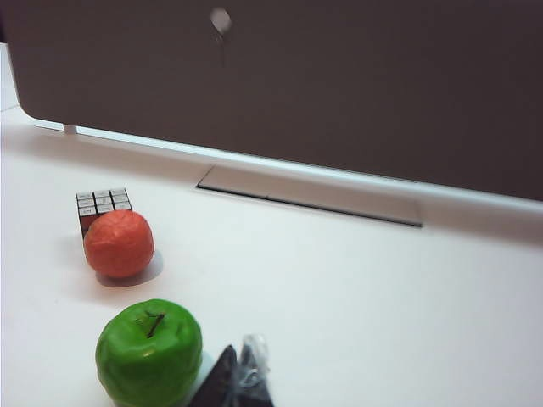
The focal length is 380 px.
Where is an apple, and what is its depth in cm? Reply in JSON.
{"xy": [149, 345], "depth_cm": 28.3}
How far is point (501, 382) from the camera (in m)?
0.368
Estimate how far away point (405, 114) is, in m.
0.650
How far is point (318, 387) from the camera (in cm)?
34.4
